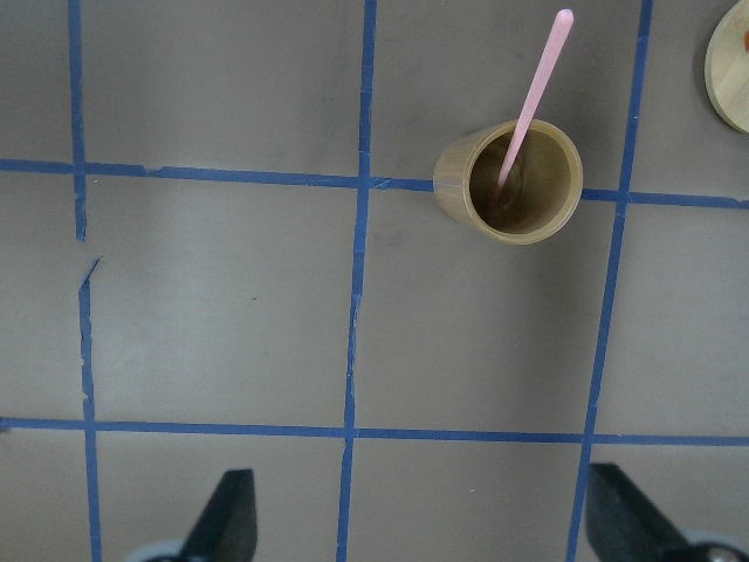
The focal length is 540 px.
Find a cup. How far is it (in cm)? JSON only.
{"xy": [540, 198], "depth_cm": 42.5}
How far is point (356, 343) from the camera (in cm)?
51.1
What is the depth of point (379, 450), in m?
0.533
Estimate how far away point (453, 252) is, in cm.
49.8
